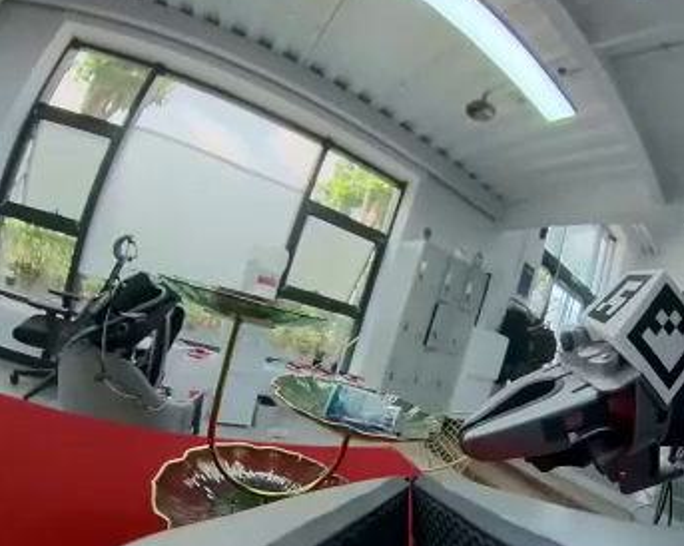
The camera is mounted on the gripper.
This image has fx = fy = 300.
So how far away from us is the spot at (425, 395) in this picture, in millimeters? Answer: 2640 millimeters
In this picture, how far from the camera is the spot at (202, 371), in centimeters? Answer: 200.9 centimeters
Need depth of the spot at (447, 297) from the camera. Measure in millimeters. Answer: 2698 millimeters
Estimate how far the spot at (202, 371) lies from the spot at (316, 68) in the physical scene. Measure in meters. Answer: 2.568 meters
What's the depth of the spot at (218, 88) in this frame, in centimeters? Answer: 260.8 centimeters
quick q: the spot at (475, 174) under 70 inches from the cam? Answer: Nope
